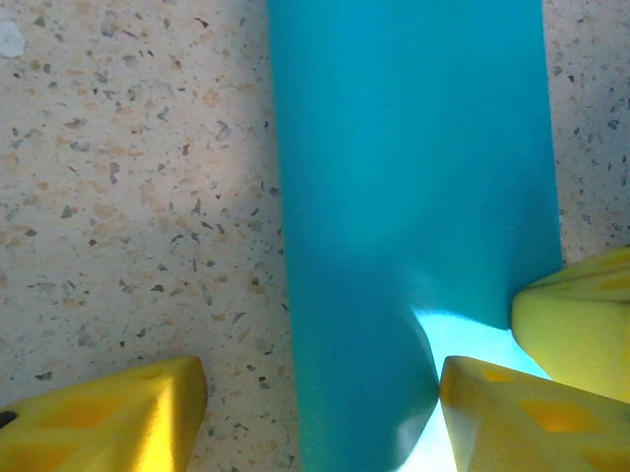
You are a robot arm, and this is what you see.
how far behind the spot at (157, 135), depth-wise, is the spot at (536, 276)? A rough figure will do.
approximately 2 centimetres

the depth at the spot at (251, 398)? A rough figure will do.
approximately 10 centimetres

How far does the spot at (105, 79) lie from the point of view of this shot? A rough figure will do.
approximately 9 centimetres

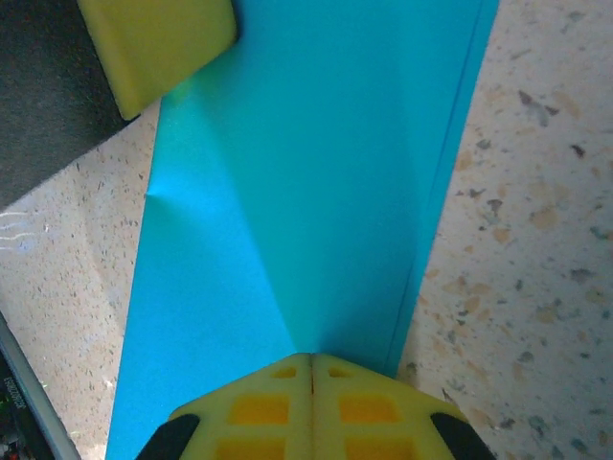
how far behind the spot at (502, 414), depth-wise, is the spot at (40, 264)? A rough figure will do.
approximately 18 centimetres

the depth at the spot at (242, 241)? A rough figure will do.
approximately 10 centimetres

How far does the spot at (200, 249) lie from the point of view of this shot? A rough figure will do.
approximately 12 centimetres

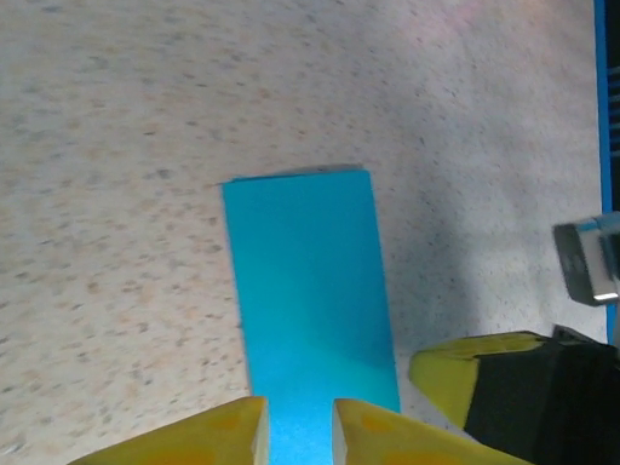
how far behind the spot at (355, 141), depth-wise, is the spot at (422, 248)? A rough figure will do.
approximately 4 centimetres

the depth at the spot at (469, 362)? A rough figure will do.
approximately 22 centimetres

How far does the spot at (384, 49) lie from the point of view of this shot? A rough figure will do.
approximately 29 centimetres

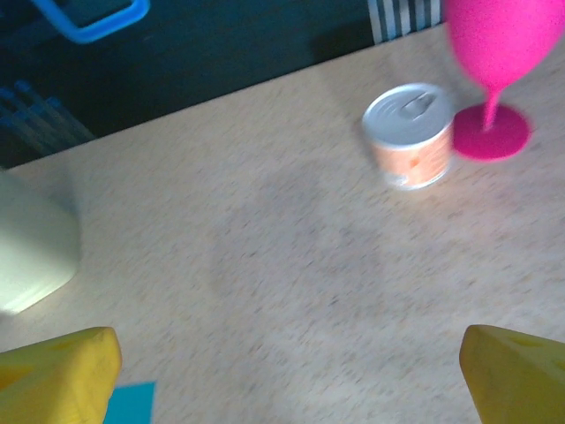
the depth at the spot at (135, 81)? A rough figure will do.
approximately 54 centimetres

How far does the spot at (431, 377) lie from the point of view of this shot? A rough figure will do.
approximately 26 centimetres

